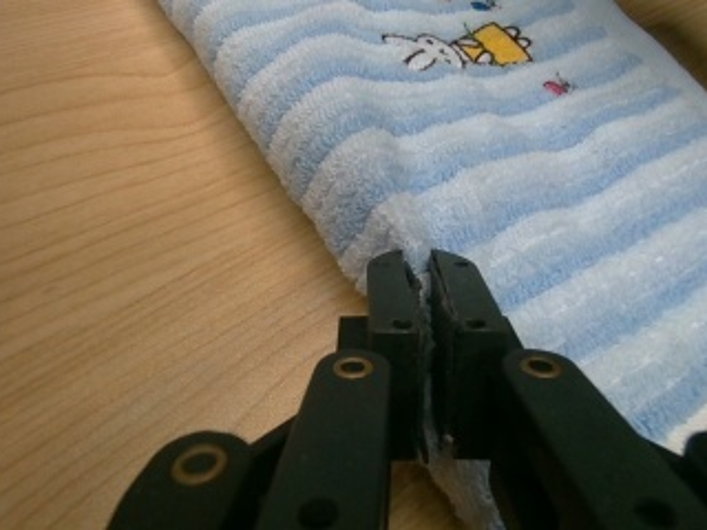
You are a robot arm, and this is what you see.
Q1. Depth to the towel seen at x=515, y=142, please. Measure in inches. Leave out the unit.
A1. 5.7

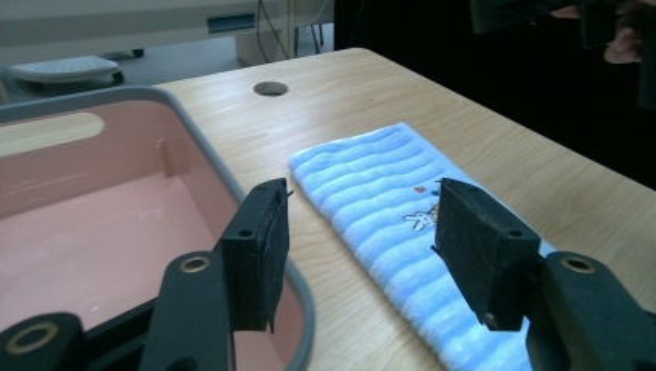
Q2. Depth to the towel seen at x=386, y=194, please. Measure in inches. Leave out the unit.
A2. 12.1

